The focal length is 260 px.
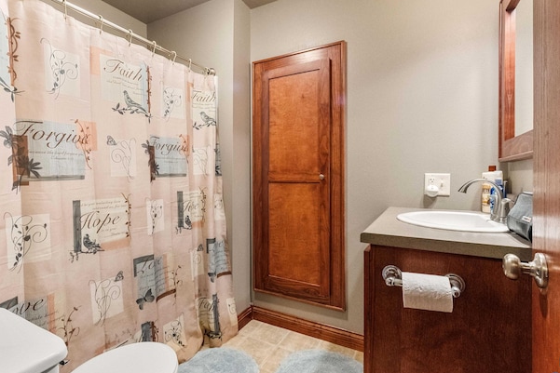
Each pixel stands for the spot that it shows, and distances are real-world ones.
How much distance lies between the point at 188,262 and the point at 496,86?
79.3 inches

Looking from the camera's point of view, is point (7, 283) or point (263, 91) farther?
point (263, 91)

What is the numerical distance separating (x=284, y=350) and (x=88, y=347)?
106 cm

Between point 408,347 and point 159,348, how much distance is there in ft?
3.00

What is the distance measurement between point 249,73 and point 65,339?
1.90 metres

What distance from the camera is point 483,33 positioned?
1.39 meters

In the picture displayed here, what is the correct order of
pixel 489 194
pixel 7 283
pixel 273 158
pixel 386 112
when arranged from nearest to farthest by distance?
pixel 7 283 → pixel 489 194 → pixel 386 112 → pixel 273 158

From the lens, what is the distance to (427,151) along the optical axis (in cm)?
153

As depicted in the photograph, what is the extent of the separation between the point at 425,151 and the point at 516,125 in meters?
0.42

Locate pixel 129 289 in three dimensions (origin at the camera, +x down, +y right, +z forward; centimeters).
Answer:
(53, -77, 137)

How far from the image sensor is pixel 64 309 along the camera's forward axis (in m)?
1.13

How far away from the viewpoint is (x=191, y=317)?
1.69 metres

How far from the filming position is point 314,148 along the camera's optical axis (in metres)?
1.79

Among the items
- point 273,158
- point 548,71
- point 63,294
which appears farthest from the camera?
point 273,158

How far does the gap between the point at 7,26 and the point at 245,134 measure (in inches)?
50.5

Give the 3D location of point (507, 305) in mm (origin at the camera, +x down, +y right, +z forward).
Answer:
(354, 675, 781)

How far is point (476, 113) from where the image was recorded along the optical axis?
1.41 meters

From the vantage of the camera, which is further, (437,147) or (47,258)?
(437,147)

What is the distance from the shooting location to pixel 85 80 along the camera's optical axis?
1.19m

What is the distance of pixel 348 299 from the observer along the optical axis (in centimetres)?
174

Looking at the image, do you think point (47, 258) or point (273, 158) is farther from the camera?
point (273, 158)

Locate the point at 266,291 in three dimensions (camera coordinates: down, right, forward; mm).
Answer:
(789, -97, 1987)

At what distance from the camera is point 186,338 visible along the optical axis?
1654 millimetres
